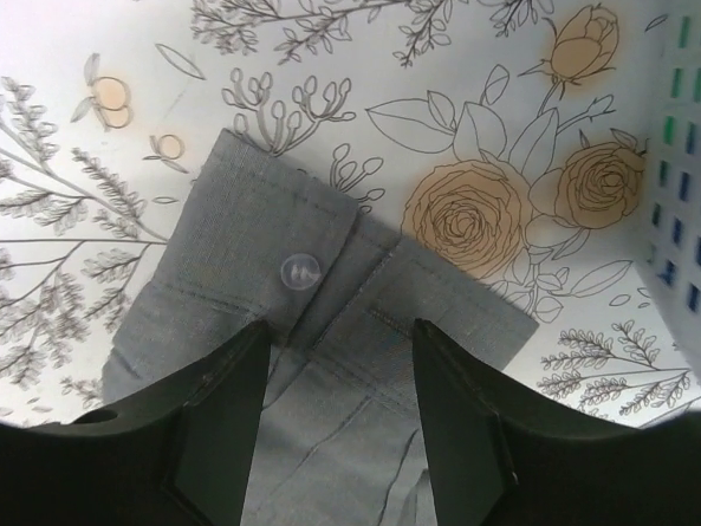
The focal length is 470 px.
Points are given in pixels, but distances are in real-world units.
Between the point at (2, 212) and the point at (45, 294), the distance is 28 millimeters.
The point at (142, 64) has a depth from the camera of 124 millimeters.
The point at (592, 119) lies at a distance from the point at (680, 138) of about 23 millimeters.
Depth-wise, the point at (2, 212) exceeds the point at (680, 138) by 21 millimeters.
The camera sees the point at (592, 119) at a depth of 132 millimeters.
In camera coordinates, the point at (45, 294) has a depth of 147 millimeters.
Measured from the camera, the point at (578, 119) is 132 millimeters away.
